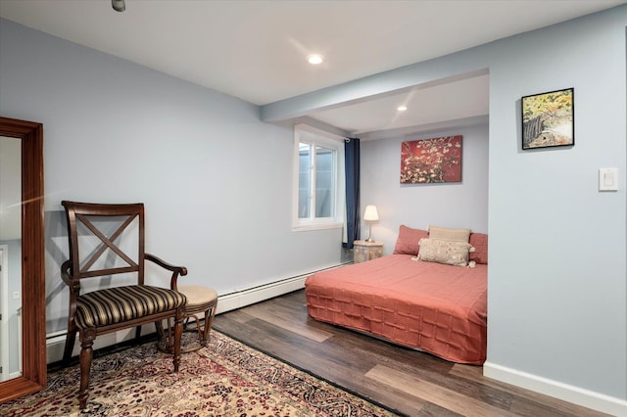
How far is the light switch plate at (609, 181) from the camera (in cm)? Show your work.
Endpoints: (608, 168), (608, 191)
True size: about 13.3 cm
Size in the image = 191 - 168 = 23 px
Focal length: about 320 px
Distance from the camera = focal length * true size / size in the image = 320 * 13.3 / 23 = 185.0 cm
